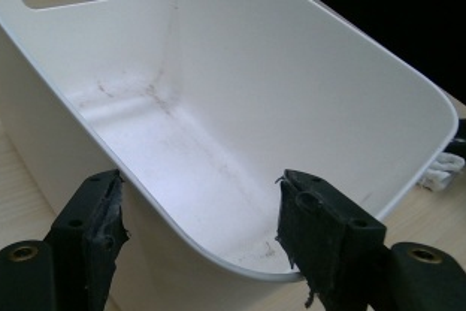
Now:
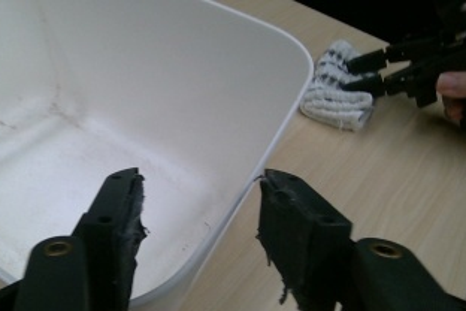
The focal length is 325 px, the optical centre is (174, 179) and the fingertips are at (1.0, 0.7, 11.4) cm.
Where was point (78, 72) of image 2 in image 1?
[185, 65]
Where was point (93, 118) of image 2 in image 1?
[184, 110]
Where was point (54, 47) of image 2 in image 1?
[171, 36]
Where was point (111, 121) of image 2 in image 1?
[200, 117]
